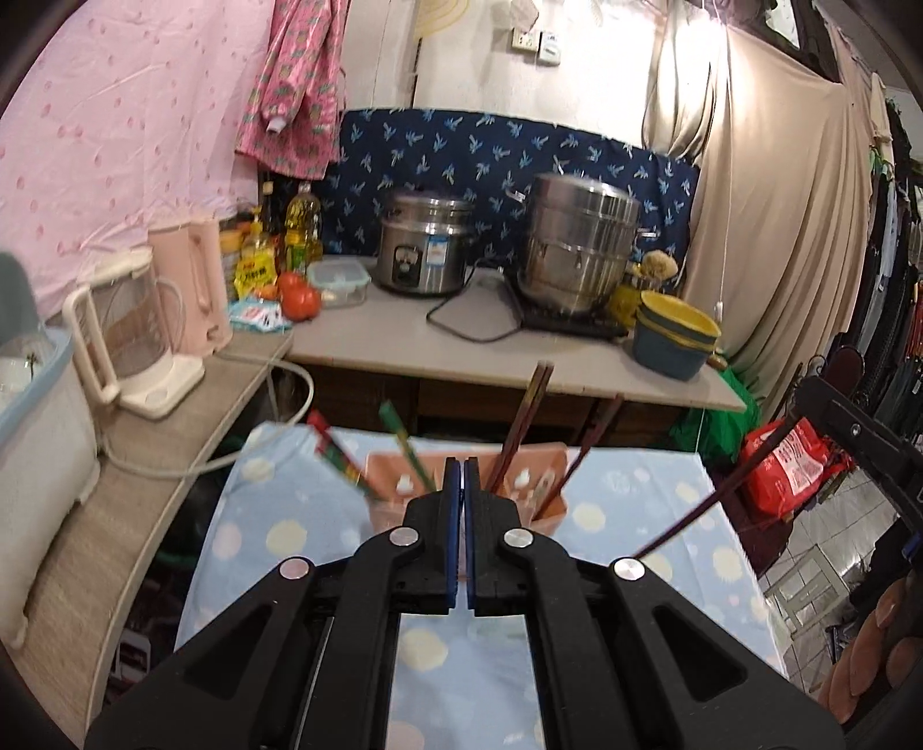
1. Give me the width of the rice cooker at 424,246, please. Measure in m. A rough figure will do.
Roughly 0.23 m.
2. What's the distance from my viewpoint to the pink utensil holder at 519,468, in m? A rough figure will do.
Roughly 0.34 m.
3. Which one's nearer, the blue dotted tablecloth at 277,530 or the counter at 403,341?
The blue dotted tablecloth.
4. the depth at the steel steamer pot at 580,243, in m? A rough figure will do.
Roughly 0.71 m.
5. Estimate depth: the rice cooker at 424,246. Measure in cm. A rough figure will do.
Roughly 80 cm.
